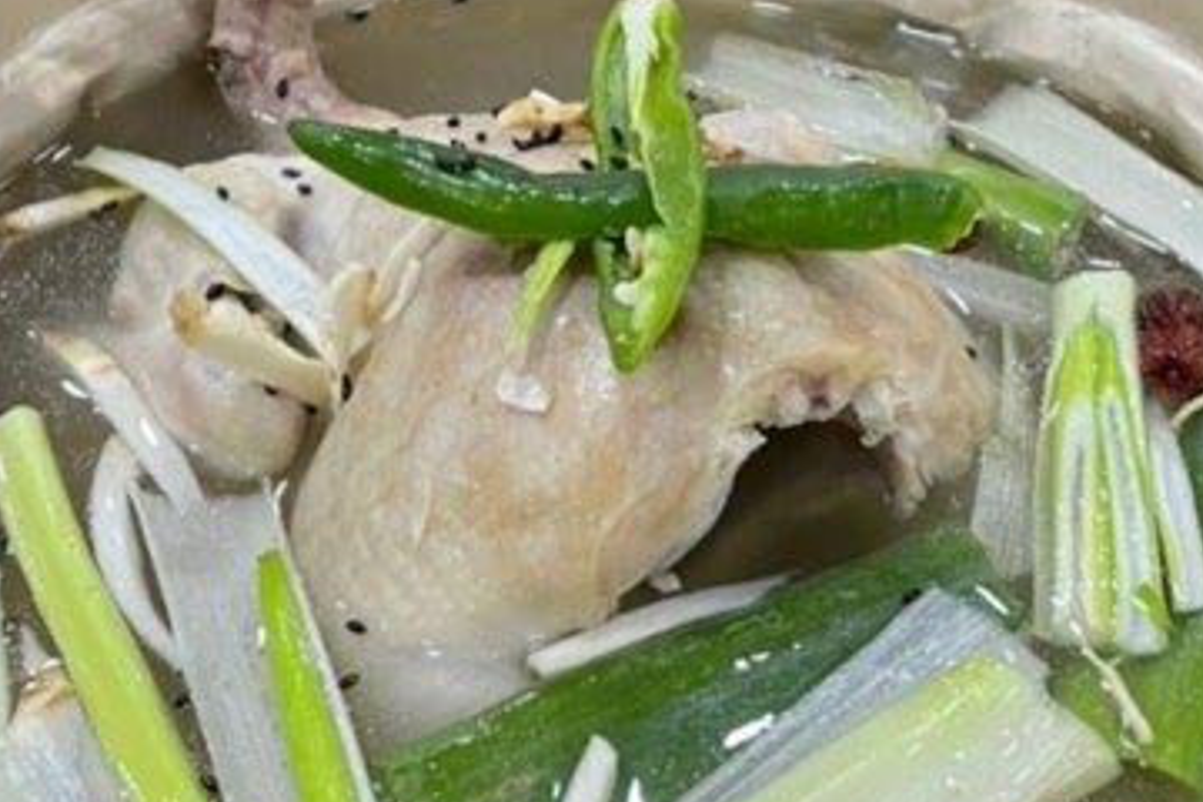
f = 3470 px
**Question:** Longest side of the green chili pepper located at 629,202 — how long in millimeters? Return JSON.
**Answer:** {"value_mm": 112}

**Question:** Say the depth of the green chili pepper located at 629,202. In millimeters, please. Return JSON.
**Answer:** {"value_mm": 570}

